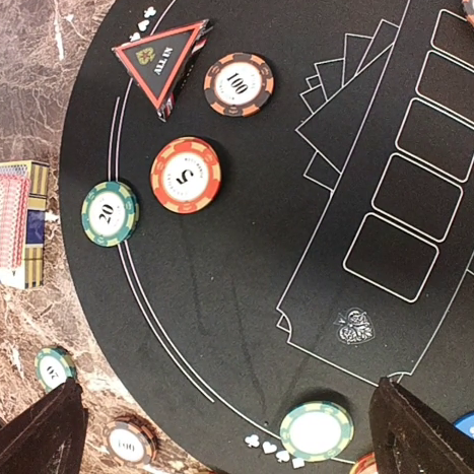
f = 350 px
Tell me the horizontal and vertical moves to align the end effector with the green chip at (316, 430). Give it in inches. Just the number. Use signs: + is left and down.
=> (-1.9, 3.3)
Tell me the along-axis distance from the gripper's tips to the green chip at (316, 430). Give it in inches. Just the number.
=> 1.6
